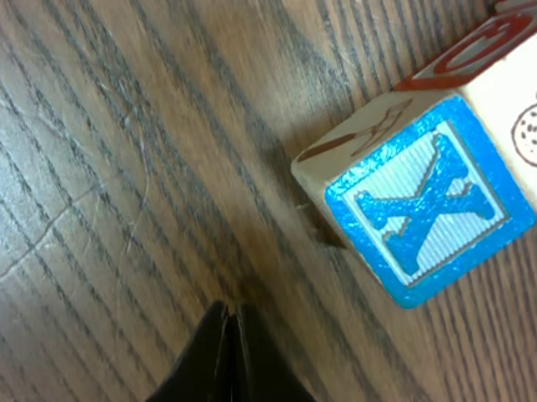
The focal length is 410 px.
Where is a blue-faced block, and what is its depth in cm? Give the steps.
Pixel: (428, 206)
Opposite edges: (359, 253), (498, 155)
Apparent size = sqrt((498 - 359)^2 + (253 - 155)^2) = 170 px
Actual size: about 2.9 cm
Distance = focal length * actual size / apparent size = 410 * 2.9 / 170 = 7.0 cm
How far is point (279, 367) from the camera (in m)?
0.06
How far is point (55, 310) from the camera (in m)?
0.11
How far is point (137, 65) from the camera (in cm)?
9.4
